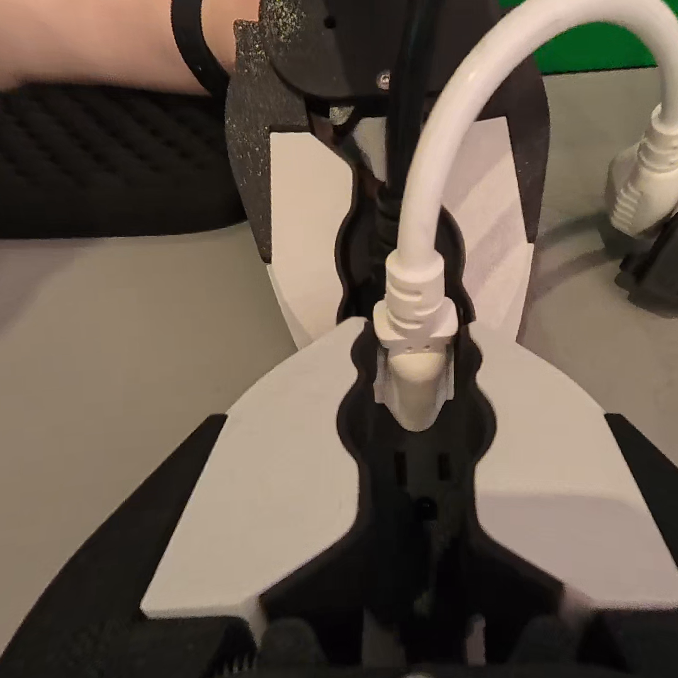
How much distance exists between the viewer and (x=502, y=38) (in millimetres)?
101

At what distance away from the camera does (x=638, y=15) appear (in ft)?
0.366

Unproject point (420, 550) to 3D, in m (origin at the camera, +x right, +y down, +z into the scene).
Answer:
(0.027, 0.065, 0.151)

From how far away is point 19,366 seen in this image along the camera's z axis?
9.00 inches

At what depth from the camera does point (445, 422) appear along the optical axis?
167mm

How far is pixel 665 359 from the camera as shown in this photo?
0.581 ft

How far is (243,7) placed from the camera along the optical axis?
0.243 m

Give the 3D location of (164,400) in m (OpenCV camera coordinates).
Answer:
(-0.062, 0.024, 0.206)

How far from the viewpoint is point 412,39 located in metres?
0.110

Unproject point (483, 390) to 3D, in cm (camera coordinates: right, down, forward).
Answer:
(3.0, 1.0, 9.7)

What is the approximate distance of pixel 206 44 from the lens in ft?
0.850

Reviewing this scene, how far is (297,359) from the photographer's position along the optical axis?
114 mm
